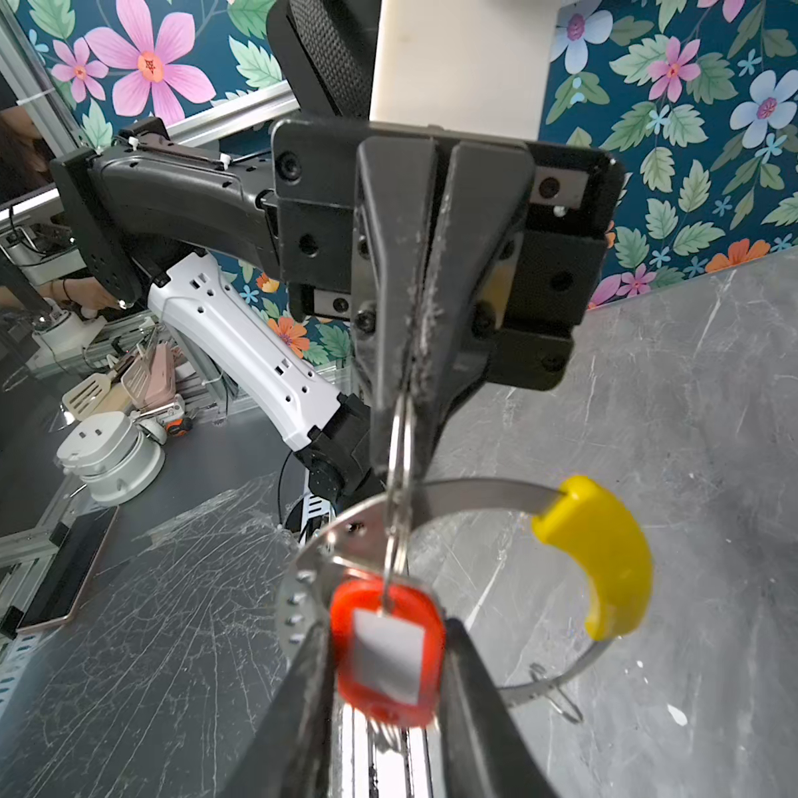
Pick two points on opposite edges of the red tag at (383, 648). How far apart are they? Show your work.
Physical size ≈ 2.4 cm
Opposite edges: (375, 719), (392, 584)
Size in pixels = sqrt((392 - 375)^2 + (719 - 584)^2) = 136 px
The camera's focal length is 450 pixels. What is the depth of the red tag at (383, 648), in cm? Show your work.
Depth = focal length * physical size / size in pixels = 450 * 2.4 / 136 = 7.9 cm
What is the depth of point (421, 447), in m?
0.079
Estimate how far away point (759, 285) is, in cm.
62.7
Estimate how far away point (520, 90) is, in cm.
12.6
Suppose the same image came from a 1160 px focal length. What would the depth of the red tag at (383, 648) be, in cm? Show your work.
Depth = focal length * physical size / size in pixels = 1160 * 2.4 / 136 = 20.5 cm
